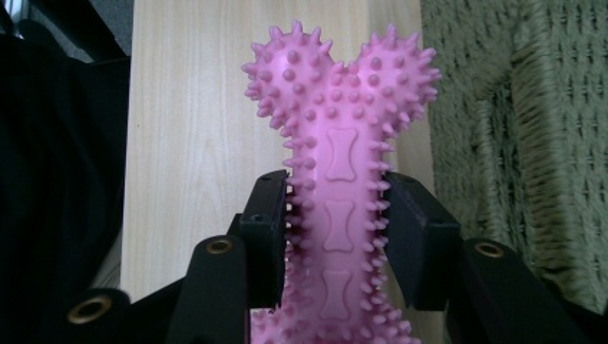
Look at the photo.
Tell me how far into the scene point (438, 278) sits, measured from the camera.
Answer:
Maybe 6.9 cm.
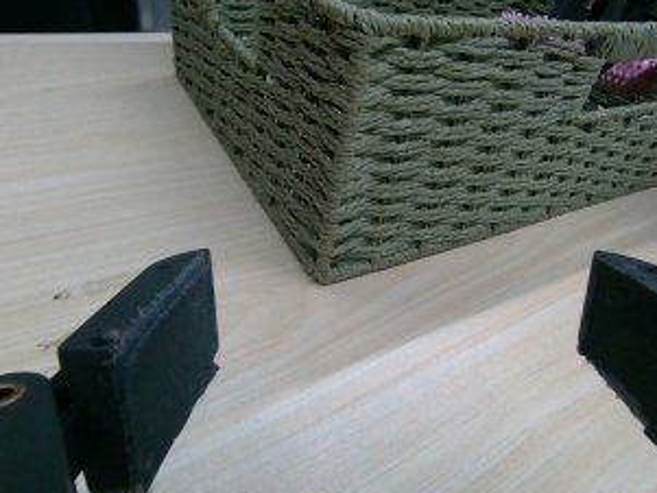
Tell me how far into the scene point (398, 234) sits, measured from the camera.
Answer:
Maybe 23.5 cm.
